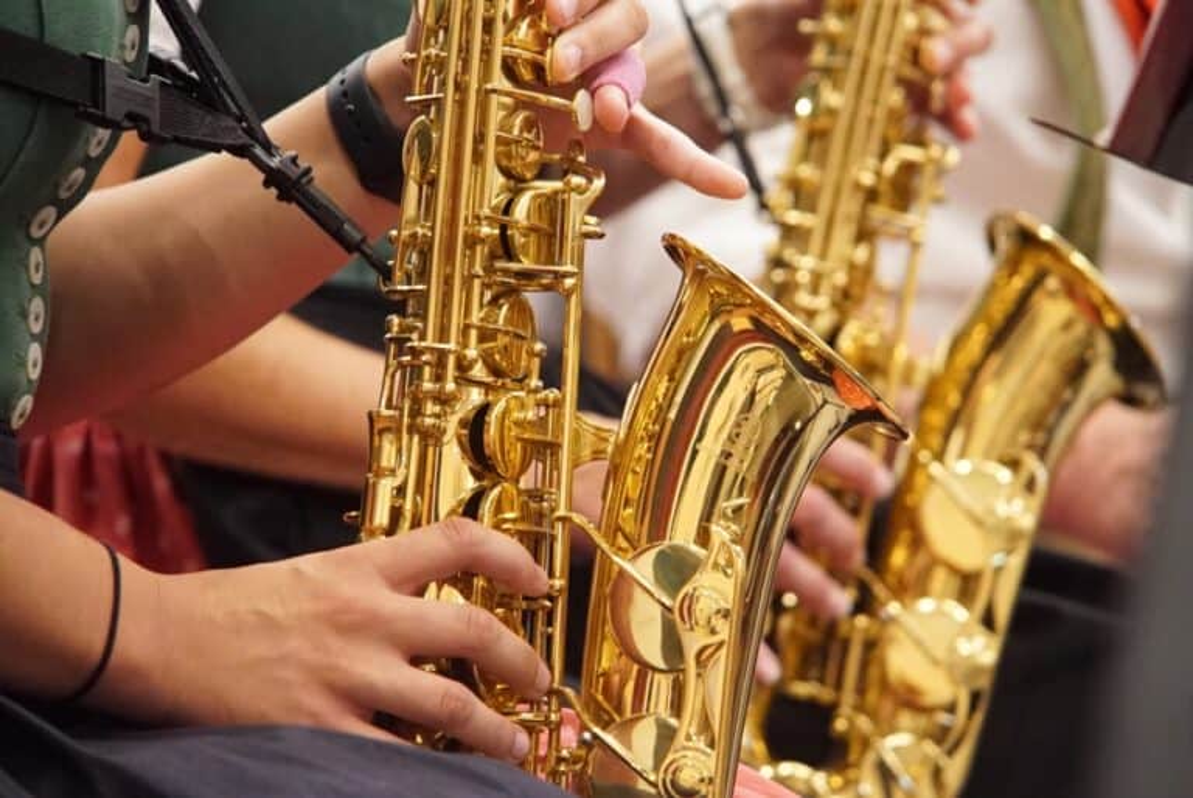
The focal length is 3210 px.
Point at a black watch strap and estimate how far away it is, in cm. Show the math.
Position in the image: (367, 131)
Edges: (342, 69), (395, 201)
Size in pixels = sqrt((395 - 342)^2 + (201 - 69)^2) = 142 px
Real size ≈ 5.9 cm
Distance = focal length * real size / size in pixels = 3210 * 5.9 / 142 = 133.4 cm
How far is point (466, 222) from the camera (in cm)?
125.7
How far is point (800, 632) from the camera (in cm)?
184.5
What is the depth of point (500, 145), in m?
1.273
